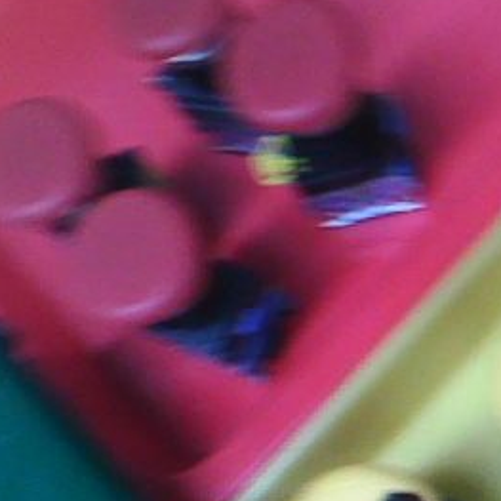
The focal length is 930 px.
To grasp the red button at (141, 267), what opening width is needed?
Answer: 3.3 centimeters
